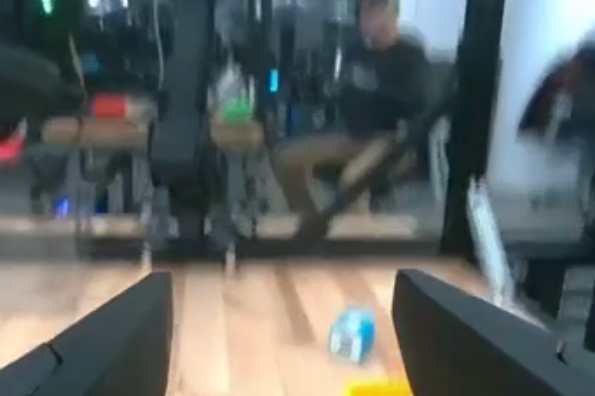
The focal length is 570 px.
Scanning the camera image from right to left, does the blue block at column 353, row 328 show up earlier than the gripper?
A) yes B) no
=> A)
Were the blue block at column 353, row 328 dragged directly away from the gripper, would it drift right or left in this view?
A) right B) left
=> A)
